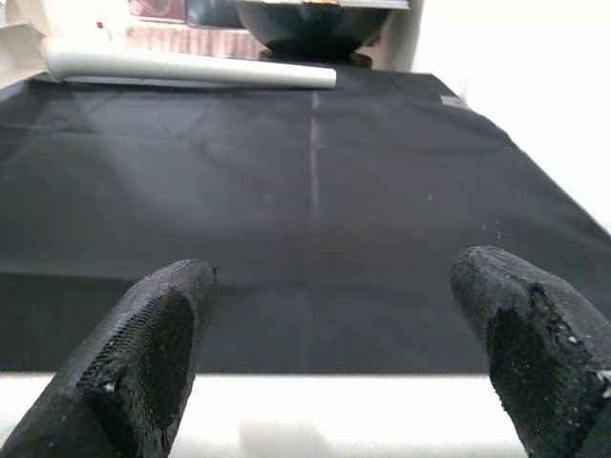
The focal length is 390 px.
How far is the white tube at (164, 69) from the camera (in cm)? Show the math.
True size ≈ 41.0 cm
Edges: (46, 58), (333, 87)
Size in the image = √((333 - 46)² + (87 - 58)²) = 288 px
Depth = focal length × true size / size in the image = 390 × 41.0 / 288 = 55.5 cm
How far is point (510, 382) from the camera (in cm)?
7.6
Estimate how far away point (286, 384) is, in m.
0.165
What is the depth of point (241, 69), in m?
0.576
